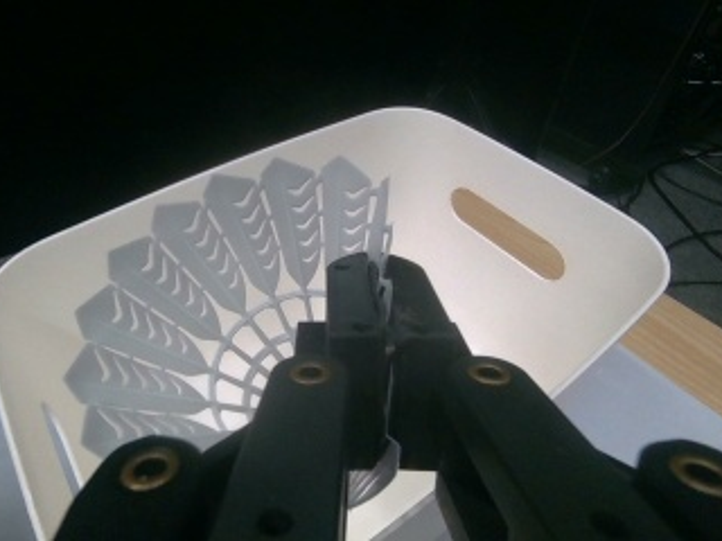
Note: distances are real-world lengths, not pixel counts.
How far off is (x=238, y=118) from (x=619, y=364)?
1062mm

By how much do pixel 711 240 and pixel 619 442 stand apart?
1.411 metres

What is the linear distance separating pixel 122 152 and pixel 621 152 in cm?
129.6

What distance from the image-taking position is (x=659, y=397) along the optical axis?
339mm

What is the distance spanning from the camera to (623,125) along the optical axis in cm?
132.9

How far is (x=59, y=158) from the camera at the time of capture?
100.3cm

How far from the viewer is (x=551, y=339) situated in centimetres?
29.5

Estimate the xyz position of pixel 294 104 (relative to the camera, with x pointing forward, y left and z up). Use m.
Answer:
(1.267, 0.175, 0.432)

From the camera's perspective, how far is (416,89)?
4.769 feet

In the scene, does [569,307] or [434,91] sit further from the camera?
[434,91]

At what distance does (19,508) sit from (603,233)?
0.351m

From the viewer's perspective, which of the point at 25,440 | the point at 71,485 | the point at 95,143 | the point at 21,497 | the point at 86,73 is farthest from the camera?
the point at 95,143

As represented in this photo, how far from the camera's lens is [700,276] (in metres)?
1.351

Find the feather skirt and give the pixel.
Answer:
(217, 294)

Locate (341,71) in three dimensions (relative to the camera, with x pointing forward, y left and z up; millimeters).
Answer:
(1289, 53, 526)

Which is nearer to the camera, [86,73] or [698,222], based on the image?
[86,73]

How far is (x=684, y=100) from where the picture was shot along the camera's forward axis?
147.8 cm

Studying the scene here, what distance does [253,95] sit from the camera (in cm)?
118.0
